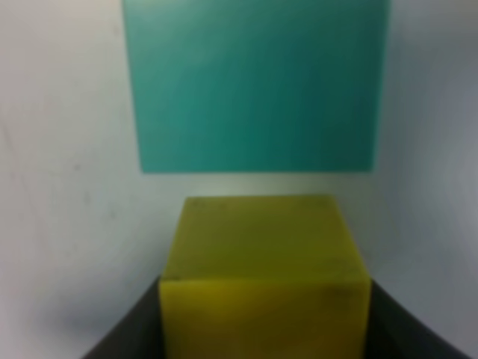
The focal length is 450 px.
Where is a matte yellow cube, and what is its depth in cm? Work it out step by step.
Position in the image: (265, 277)
Edges: (162, 277), (369, 277)
Size in pixels = 369 - 162 = 207 px
Real size: about 4.3 cm
Distance = focal length * real size / size in pixels = 450 * 4.3 / 207 = 9.3 cm
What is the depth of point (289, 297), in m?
0.09
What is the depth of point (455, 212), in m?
0.12
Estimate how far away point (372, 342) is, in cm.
9.9
